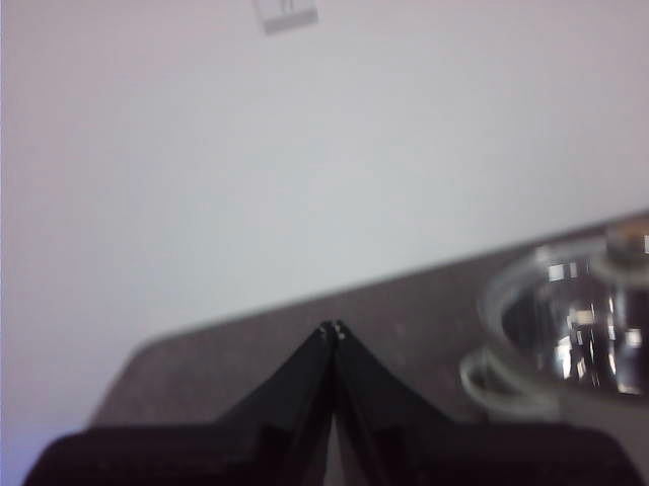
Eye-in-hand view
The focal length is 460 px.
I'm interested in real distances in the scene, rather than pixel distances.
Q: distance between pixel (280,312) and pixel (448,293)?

approx. 0.301 m

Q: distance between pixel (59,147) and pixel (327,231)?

approx. 0.452 m

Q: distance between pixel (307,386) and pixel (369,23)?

approx. 0.730 m

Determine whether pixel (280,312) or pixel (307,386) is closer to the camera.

pixel (307,386)

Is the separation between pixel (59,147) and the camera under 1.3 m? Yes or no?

yes

